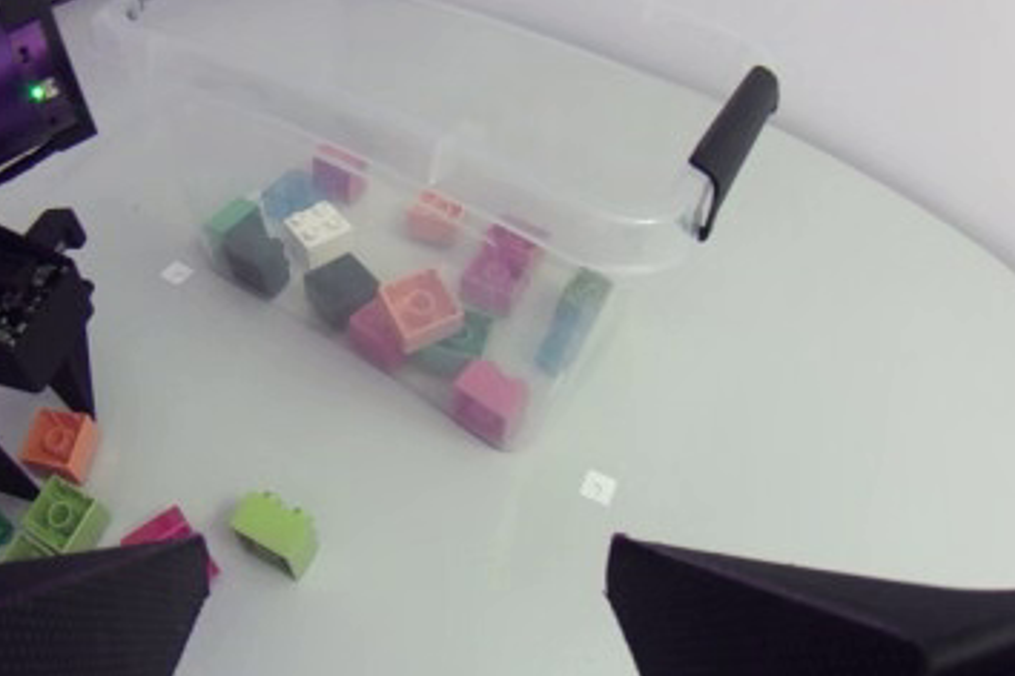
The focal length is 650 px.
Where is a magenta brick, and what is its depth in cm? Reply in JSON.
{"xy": [488, 393], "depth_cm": 29.2}
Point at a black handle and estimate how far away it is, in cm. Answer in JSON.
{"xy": [718, 158], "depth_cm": 17.8}
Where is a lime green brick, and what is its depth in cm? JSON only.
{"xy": [273, 528], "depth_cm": 26.4}
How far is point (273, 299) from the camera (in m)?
0.369
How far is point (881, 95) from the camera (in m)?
0.452
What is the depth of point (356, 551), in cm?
29.2
